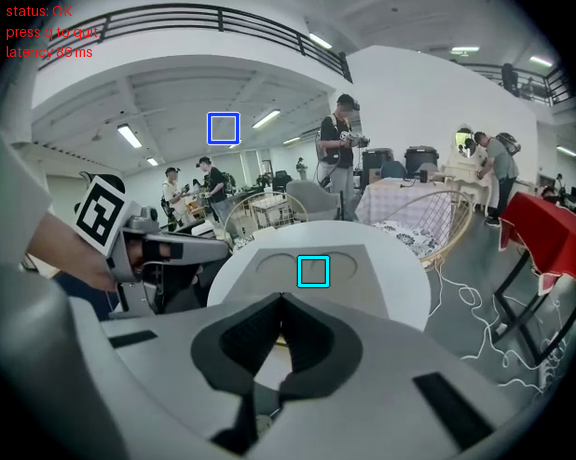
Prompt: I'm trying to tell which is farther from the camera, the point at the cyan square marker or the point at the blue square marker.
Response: The point at the blue square marker

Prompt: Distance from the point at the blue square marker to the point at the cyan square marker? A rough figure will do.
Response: Roughly 463 cm

